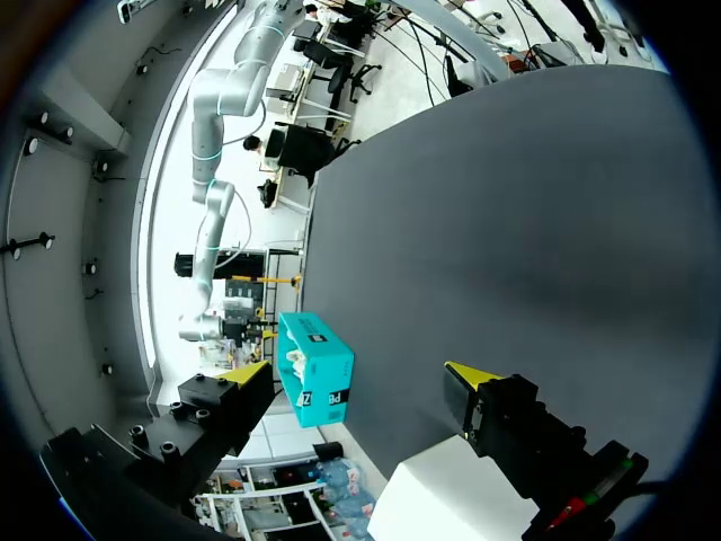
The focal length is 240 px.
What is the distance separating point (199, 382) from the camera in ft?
0.228

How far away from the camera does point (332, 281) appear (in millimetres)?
875

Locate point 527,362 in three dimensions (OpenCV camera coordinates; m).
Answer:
(0.245, 0.124, 0.263)

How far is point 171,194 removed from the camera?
2.441 metres

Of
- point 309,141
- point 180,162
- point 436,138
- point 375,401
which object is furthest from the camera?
point 180,162

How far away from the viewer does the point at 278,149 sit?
2.001 metres

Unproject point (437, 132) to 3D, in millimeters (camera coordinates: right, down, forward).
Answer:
(178, -322, 441)

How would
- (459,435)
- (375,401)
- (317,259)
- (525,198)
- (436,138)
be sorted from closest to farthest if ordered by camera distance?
1. (525,198)
2. (459,435)
3. (436,138)
4. (375,401)
5. (317,259)

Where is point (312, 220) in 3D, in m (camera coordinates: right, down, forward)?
(-0.227, -0.280, 1.148)

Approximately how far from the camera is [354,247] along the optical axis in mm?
741

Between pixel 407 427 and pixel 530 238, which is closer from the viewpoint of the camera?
pixel 530 238

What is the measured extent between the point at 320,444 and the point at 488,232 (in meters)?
2.982

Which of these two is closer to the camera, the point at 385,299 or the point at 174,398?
the point at 385,299

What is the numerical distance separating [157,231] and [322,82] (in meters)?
3.477

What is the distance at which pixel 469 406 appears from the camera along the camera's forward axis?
76 millimetres

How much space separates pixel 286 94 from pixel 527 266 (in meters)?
3.426

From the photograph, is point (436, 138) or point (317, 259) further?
point (317, 259)

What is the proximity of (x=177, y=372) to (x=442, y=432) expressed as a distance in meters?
4.196

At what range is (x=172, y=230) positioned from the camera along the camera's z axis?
8.372 feet

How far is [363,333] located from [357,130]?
8.707 ft

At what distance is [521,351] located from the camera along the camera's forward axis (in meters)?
0.277

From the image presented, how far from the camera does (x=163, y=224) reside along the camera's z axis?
2.469 m

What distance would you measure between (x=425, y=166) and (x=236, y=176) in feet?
10.514
